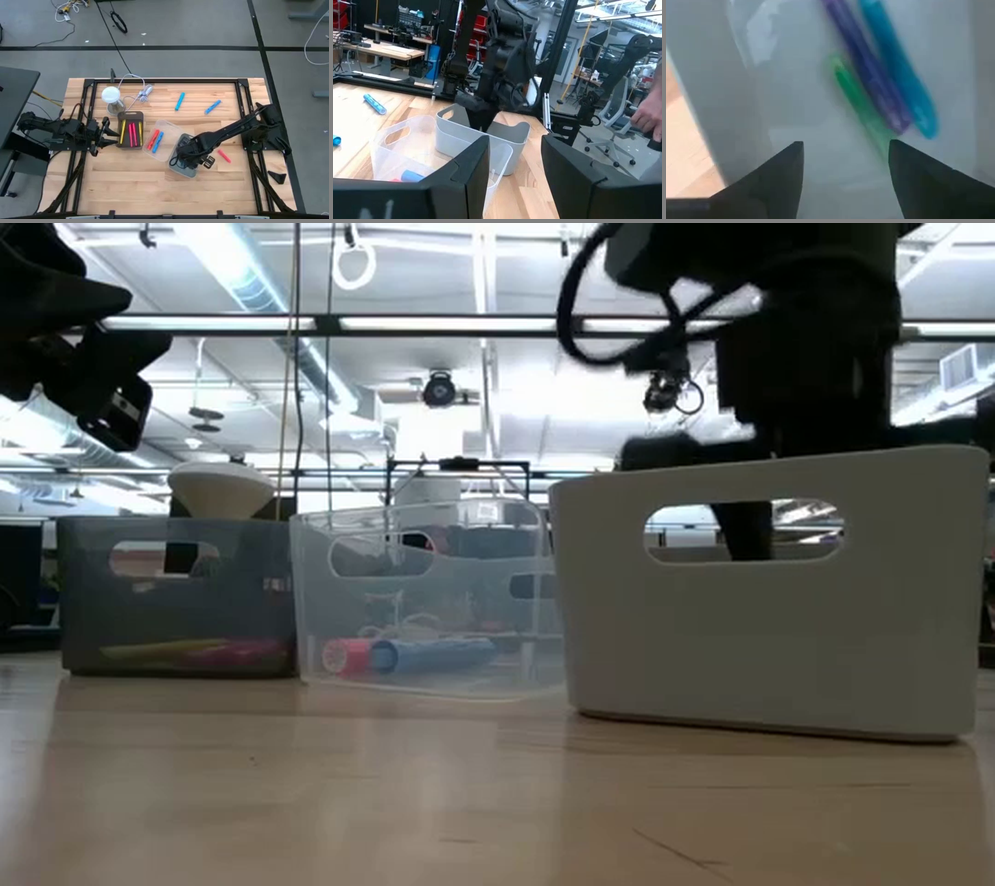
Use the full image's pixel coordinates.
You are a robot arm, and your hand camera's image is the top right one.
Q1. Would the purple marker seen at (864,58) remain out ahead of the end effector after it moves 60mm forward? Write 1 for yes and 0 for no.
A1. 0

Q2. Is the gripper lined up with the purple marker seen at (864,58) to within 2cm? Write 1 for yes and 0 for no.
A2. 0

